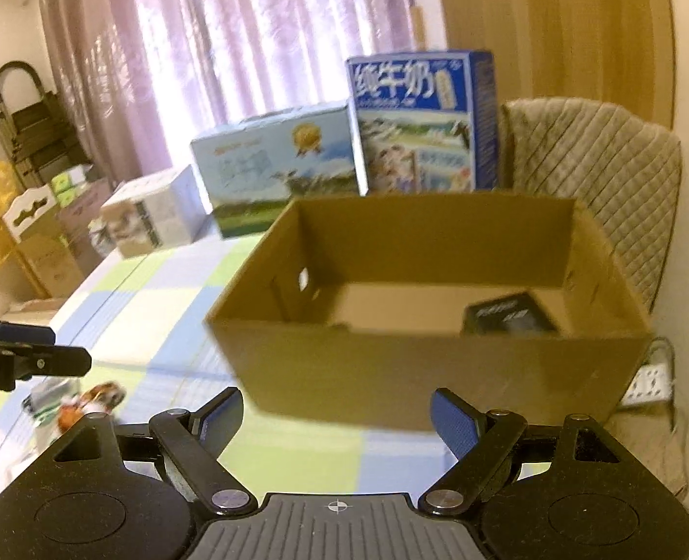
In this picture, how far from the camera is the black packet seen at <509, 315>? About 33.1 cm
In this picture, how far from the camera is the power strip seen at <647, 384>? About 26.1 cm
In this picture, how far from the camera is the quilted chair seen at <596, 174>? About 54.0 cm
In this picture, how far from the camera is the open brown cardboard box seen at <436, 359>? About 23.3 cm
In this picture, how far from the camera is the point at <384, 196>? About 39.8 cm
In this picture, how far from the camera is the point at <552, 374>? About 21.7 cm
